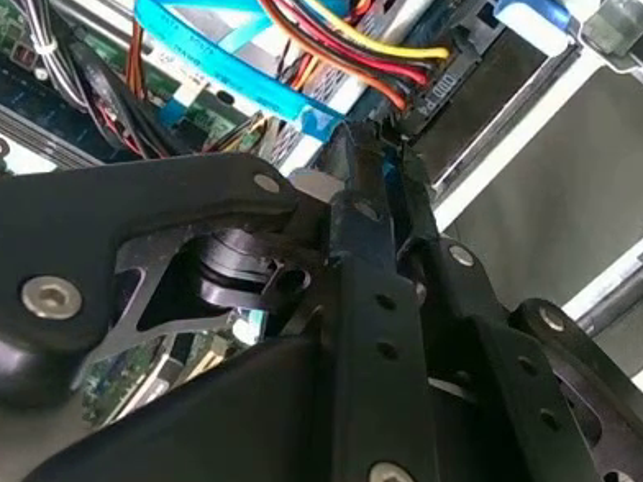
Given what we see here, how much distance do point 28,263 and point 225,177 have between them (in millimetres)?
40

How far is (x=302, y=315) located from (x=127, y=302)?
0.085 ft

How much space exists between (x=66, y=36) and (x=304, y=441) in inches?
8.14

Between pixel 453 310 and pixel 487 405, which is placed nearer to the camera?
pixel 487 405

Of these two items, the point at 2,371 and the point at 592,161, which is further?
the point at 592,161

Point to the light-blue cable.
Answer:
(210, 50)

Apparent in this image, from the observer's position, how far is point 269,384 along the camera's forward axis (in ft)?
0.26

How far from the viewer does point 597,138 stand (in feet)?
0.76

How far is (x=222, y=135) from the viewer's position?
0.31m

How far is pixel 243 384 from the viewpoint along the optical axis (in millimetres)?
76

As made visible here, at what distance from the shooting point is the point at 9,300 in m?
0.07

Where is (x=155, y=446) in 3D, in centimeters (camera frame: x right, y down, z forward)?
(-1.6, 2.0, 6.4)

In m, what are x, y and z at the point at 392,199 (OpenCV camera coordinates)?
(0.015, -0.009, 0.141)

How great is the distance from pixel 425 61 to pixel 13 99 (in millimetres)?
212

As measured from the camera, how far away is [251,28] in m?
0.24

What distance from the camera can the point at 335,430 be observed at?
0.07 m

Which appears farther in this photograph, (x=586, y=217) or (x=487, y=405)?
(x=586, y=217)

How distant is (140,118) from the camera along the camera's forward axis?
0.812 ft
